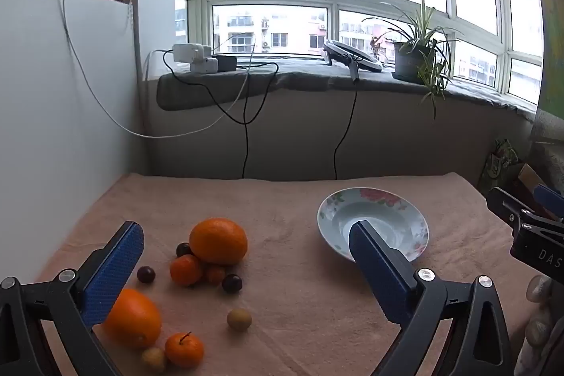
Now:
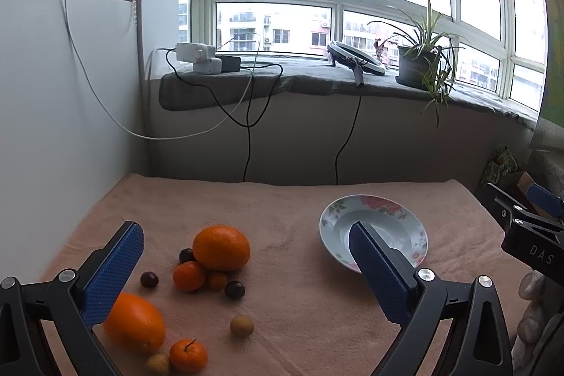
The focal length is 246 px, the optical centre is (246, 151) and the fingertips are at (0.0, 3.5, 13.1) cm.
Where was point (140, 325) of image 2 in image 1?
[136, 318]
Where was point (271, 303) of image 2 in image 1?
[270, 297]
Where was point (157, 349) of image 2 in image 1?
[153, 343]
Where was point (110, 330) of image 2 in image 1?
[108, 327]
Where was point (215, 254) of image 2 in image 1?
[212, 247]
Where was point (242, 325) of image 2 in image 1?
[240, 318]
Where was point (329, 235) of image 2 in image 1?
[328, 227]
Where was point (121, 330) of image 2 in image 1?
[117, 325]
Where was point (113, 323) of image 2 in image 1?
[111, 320]
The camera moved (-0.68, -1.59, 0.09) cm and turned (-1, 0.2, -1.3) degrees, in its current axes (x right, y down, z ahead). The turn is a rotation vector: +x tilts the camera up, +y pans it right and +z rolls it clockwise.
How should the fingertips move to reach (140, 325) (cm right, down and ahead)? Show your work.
In image 1: (136, 318)
Lens distortion: too large to triangulate
Depth ≈ 16.7 cm
Right of the camera ≈ -9.7 cm
Down from the camera ≈ 15.8 cm
Offset = (right, down, depth) − fingertips = (-9.7, 15.8, 16.7) − (0.0, 3.5, 13.1) = (-9.7, 12.3, 3.6) cm
Between the fingers? no
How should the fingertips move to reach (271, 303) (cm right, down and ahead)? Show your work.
In image 1: (270, 297)
Lens distortion: too large to triangulate
Depth ≈ 24.7 cm
Right of the camera ≈ 2.9 cm
Down from the camera ≈ 17.8 cm
Offset = (right, down, depth) − fingertips = (2.9, 17.8, 24.7) − (0.0, 3.5, 13.1) = (2.9, 14.3, 11.6) cm
Between the fingers? no
